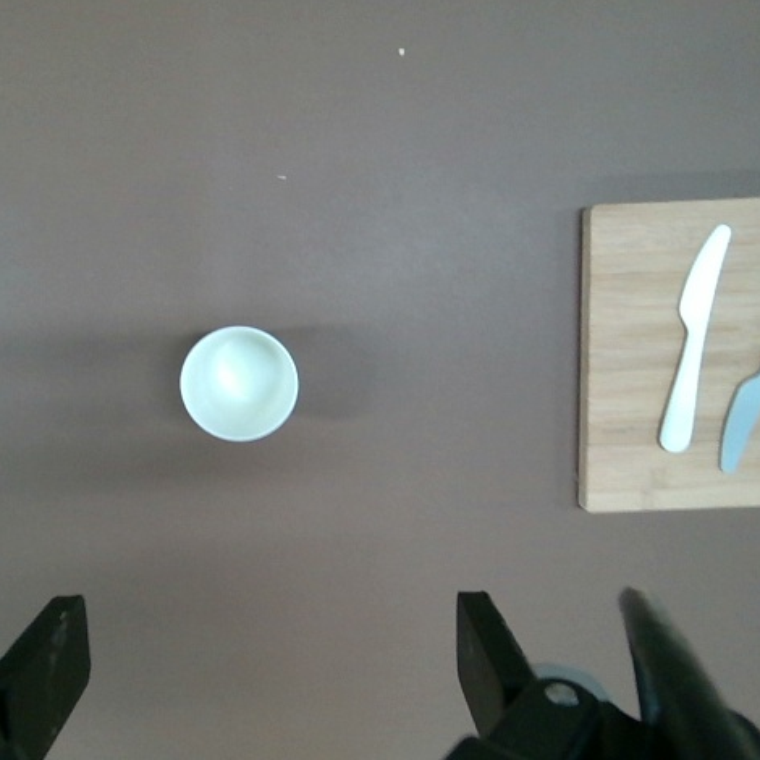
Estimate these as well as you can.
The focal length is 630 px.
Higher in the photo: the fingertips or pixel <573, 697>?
The fingertips.

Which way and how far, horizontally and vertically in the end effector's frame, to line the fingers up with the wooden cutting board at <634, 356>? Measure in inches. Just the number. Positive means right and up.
10.3, 1.4

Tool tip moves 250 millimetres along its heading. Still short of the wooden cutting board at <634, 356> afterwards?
Yes.

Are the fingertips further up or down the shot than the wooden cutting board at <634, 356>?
Down.

